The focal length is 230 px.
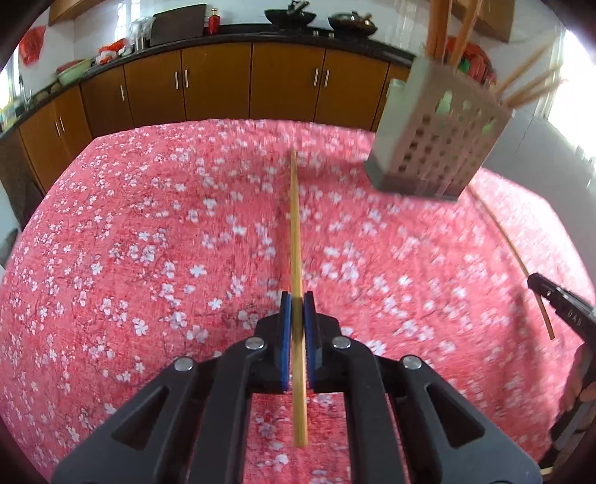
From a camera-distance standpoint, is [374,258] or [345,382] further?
[374,258]

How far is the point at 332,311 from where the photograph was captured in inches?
5.32

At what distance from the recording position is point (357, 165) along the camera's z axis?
0.244 meters

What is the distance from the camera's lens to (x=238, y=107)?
1091 millimetres

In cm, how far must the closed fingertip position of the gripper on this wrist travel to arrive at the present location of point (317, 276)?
2.7

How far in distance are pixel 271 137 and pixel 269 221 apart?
0.470ft

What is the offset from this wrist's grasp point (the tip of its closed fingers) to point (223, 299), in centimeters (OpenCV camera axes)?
(-4.4, 0.0, 0.0)

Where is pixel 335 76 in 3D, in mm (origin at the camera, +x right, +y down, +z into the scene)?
(208, -906, 995)

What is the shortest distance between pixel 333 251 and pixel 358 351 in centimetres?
9.7

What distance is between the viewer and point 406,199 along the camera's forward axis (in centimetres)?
21.8

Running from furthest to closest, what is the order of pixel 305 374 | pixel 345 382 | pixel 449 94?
pixel 449 94, pixel 305 374, pixel 345 382

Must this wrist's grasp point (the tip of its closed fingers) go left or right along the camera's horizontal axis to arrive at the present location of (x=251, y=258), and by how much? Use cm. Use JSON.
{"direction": "left", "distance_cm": 3.0}

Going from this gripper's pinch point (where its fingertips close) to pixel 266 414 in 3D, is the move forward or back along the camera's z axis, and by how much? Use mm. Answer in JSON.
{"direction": "back", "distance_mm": 38}

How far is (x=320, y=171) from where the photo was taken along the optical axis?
225mm

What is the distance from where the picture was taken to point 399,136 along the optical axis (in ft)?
0.562

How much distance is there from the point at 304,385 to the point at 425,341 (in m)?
0.087

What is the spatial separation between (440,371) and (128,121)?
165.3 cm

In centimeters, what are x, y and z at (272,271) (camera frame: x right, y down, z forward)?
(-1.6, 1.8, 14.7)

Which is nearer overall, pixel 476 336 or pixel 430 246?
pixel 476 336

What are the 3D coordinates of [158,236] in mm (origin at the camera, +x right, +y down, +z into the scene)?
(-105, -5, 151)

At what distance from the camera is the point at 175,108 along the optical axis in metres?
1.007

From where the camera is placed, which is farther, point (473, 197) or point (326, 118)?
point (326, 118)

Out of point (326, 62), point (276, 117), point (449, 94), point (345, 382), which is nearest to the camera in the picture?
point (345, 382)

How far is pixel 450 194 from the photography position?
22.6 centimetres

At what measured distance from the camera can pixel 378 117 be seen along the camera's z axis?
1.211m

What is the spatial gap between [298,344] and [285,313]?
2.3 cm

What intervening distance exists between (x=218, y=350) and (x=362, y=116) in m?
1.442
